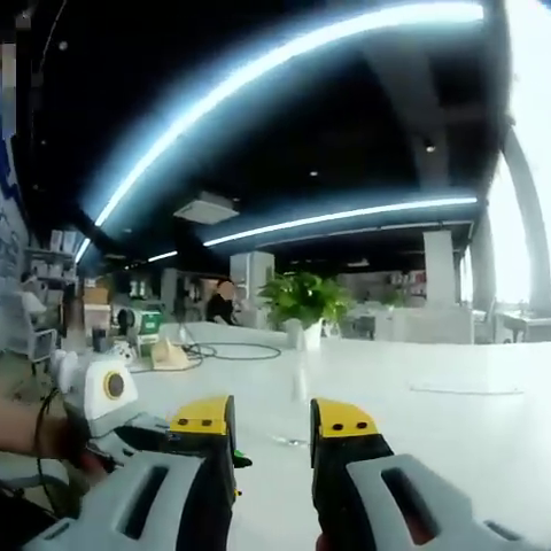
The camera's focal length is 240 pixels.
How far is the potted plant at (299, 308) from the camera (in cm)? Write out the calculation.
Real size: about 27.2 cm
Endpoints: (282, 326), (329, 279)
Apparent size = sqrt((329 - 282)^2 + (326 - 279)^2) = 66 px
Depth = focal length * real size / apparent size = 240 * 27.2 / 66 = 98.9 cm
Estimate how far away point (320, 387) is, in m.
0.540
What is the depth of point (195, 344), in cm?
97.9
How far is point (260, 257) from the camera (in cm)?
562.8
